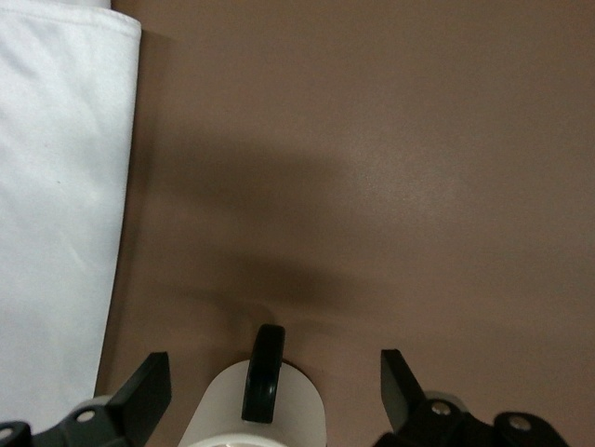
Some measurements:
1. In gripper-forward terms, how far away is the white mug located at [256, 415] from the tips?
About 1.3 cm.
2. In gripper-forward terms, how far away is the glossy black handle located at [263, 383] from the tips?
About 2.0 cm.
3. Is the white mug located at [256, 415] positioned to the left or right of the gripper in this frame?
Left.
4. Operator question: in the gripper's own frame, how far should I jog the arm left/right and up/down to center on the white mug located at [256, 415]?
Left: 1.1 cm, then down: 3.9 cm.
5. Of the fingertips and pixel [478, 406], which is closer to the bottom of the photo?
Pixel [478, 406].
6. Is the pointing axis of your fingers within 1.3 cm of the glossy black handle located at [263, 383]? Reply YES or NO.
NO.
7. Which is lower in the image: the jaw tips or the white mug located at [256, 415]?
The white mug located at [256, 415].
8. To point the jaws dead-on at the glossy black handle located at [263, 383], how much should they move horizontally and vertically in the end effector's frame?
Left: 0.8 cm, then down: 2.5 cm.
